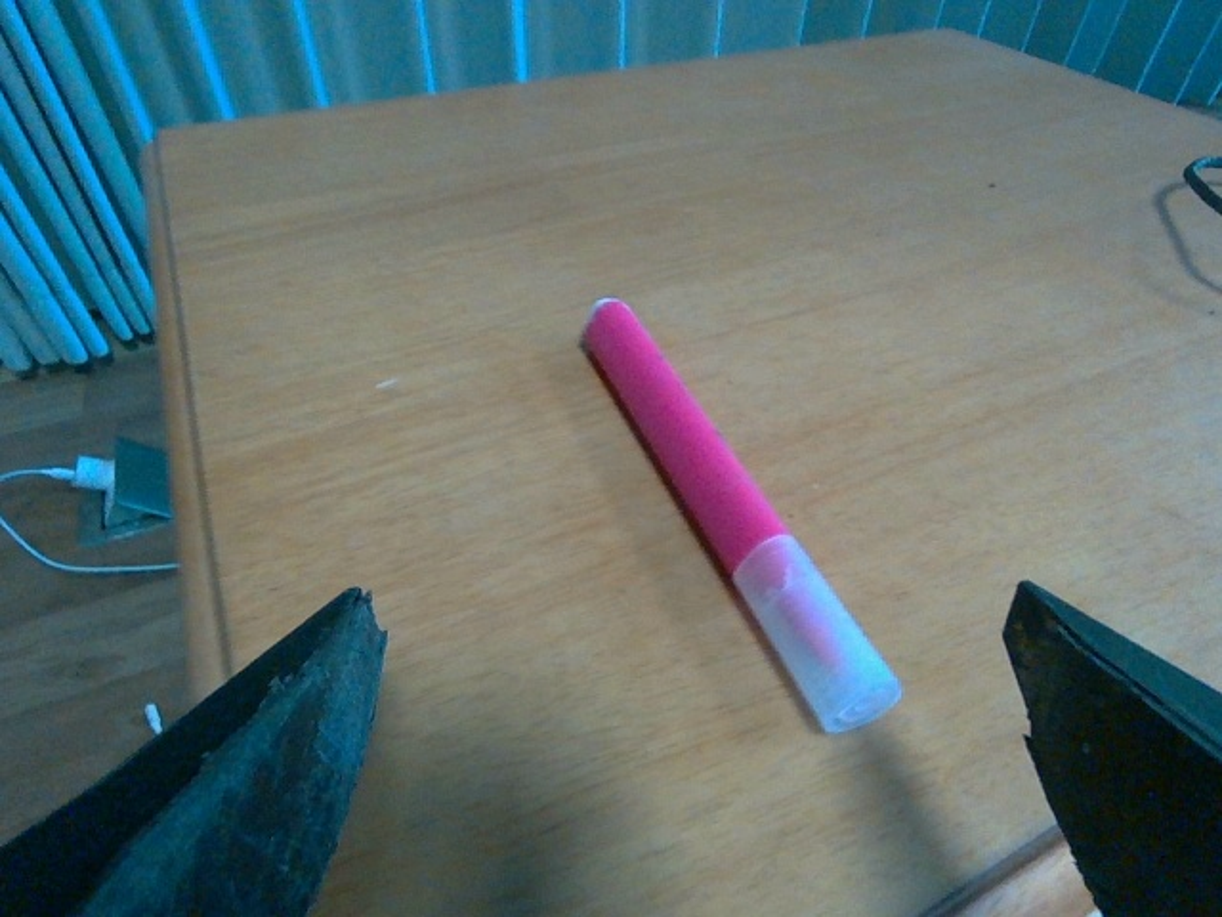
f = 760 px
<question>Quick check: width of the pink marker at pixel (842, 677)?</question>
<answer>Best guess: 1.5 centimetres.</answer>
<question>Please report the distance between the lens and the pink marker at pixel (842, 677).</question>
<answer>Approximately 13.3 centimetres.</answer>
